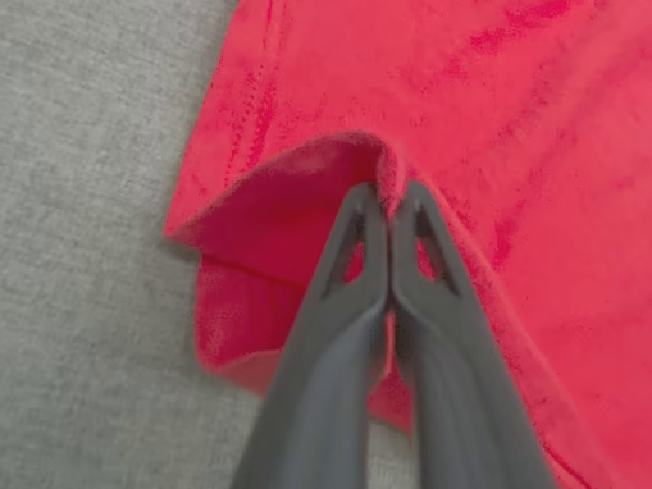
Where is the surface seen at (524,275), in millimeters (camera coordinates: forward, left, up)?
(205, -66, -11)

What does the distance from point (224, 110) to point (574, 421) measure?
5.56 inches

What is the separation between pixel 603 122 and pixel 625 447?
0.439 ft

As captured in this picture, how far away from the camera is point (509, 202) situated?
8.39 inches

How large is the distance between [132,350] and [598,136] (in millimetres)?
201

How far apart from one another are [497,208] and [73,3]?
0.142 metres

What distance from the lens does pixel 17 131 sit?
0.154 meters

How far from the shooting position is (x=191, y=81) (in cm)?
17.8

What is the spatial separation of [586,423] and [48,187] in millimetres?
168

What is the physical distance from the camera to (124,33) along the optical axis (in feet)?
0.571

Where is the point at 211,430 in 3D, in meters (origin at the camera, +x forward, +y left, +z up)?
(0.154, 0.025, -0.042)

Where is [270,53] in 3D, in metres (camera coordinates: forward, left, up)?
(0.188, 0.017, 0.057)

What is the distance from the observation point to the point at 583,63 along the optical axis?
26.3 centimetres

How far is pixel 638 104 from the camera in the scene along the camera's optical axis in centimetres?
28.0

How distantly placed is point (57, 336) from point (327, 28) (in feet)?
0.405

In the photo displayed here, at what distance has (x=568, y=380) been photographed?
0.200 meters

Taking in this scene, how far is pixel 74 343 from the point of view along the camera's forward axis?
14.7 centimetres

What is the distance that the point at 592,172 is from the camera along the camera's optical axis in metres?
0.243
